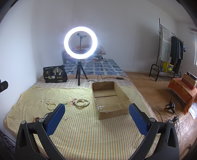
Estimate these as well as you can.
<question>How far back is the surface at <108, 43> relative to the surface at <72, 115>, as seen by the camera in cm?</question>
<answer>127.9 cm</answer>
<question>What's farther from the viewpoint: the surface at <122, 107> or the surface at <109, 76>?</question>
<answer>the surface at <109, 76></answer>
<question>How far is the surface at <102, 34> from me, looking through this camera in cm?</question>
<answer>152.0 cm</answer>
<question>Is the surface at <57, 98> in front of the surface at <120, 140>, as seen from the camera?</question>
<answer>no</answer>
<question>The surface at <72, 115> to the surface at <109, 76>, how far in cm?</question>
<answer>56.0 cm</answer>
